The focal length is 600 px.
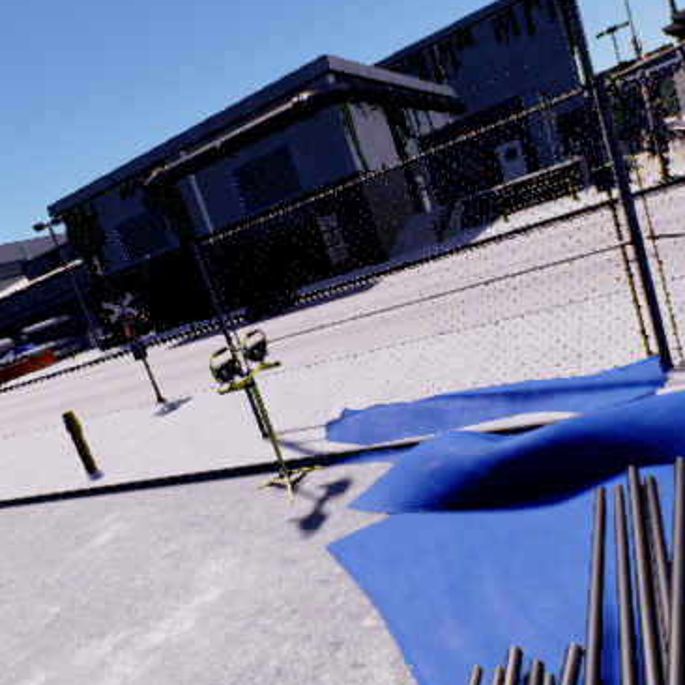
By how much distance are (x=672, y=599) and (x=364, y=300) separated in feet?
63.9

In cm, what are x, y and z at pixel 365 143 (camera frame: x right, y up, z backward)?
(117, 1153, -3560)

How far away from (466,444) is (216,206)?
33.0 m

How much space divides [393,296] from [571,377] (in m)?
14.1

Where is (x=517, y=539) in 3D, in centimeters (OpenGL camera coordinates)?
(131, -151, -472)

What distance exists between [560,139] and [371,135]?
25742 millimetres

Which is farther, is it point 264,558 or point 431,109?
point 431,109

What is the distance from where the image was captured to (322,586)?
496 centimetres

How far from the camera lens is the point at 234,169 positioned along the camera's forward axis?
34781 millimetres

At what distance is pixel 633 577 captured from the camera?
3.88m

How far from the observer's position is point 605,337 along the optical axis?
852 cm

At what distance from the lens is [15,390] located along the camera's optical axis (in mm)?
38996

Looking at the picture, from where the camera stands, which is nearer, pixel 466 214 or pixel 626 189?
pixel 626 189

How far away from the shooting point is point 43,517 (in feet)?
29.9

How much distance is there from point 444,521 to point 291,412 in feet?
16.2

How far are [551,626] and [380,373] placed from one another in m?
6.86

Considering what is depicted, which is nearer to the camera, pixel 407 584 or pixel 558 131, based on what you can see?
pixel 407 584

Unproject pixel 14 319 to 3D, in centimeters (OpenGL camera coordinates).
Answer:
(-3377, 247, -5792)

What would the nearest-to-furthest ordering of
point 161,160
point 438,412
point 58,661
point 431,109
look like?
point 58,661 < point 438,412 < point 161,160 < point 431,109

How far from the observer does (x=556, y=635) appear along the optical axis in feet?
12.1

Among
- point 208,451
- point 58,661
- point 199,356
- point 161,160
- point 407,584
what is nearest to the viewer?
point 407,584

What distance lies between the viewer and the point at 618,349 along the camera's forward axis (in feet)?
26.0

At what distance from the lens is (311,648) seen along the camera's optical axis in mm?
4233
